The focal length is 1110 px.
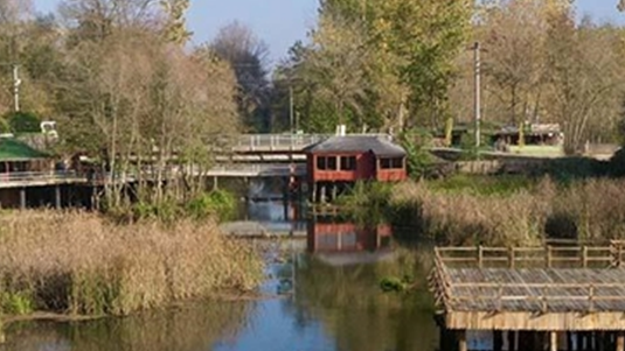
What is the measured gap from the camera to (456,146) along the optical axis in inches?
2853

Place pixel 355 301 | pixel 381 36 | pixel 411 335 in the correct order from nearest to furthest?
pixel 411 335 → pixel 355 301 → pixel 381 36

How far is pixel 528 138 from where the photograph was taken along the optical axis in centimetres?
7579

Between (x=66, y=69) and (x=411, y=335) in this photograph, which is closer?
(x=411, y=335)

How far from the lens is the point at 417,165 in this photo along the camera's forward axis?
60.8 metres

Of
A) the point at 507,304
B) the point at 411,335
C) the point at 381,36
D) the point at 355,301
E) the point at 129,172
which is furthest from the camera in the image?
the point at 381,36

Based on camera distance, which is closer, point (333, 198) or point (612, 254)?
point (612, 254)

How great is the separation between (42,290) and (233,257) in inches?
277

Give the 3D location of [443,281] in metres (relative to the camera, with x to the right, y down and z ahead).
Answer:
(3.01, 2.44, 25.45)

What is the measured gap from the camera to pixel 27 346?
26.4 metres

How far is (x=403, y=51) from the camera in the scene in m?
73.9

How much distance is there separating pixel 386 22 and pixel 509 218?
36.4 metres

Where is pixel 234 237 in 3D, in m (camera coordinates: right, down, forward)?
(-3.33, 2.65, 47.47)

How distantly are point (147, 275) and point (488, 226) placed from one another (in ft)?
48.7

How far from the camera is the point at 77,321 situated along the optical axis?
1144 inches

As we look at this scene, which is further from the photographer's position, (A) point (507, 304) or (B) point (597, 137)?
(B) point (597, 137)

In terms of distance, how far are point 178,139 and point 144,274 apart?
79.7 ft

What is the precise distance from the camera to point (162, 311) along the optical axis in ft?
100

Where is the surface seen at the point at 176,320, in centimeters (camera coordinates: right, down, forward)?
(-364, 390, 2986)

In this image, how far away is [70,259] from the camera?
3071 cm

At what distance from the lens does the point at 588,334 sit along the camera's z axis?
25.6m

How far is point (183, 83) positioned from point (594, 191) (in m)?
22.6

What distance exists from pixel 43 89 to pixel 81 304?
5045 centimetres
